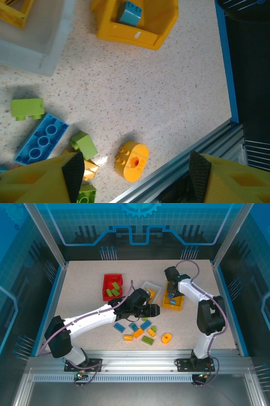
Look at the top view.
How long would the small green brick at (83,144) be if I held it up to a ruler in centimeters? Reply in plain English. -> I'd guess 4.0 centimetres.
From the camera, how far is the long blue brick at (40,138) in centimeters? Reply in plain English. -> Depth: 20.4 centimetres.
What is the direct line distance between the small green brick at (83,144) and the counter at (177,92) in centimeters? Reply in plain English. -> Best guess: 24.1 centimetres.
